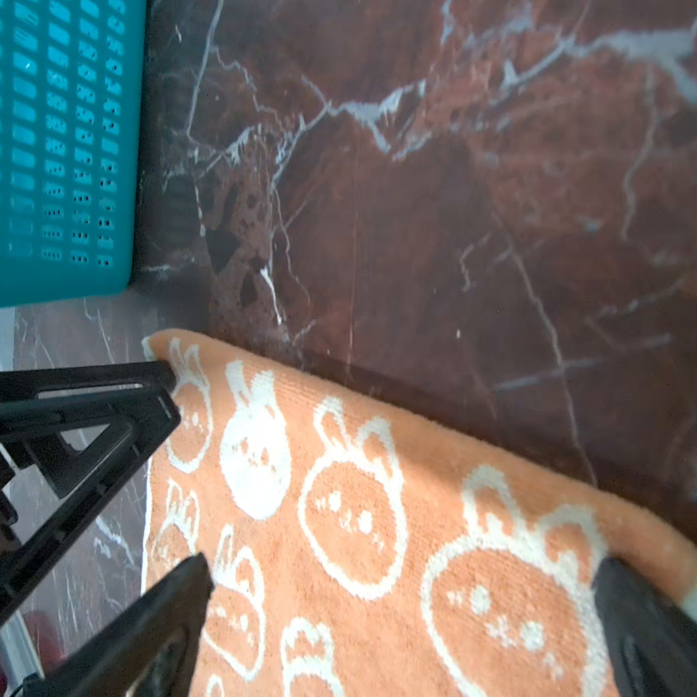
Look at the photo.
Along the image's horizontal axis, which side of the teal basket at (3,95) do the jaws fall on?
right
In comparison to the teal basket at (3,95), how is the orange towel at (406,555) placed relative to the camera: farther or closer?
closer
Which way along the image's horizontal axis does the orange towel at (406,555) need to go to meet the teal basket at (3,95)? Reply with left or right.
left
Determine whether the orange towel at (406,555) is down or up from the teal basket at (3,95) in the image.
down
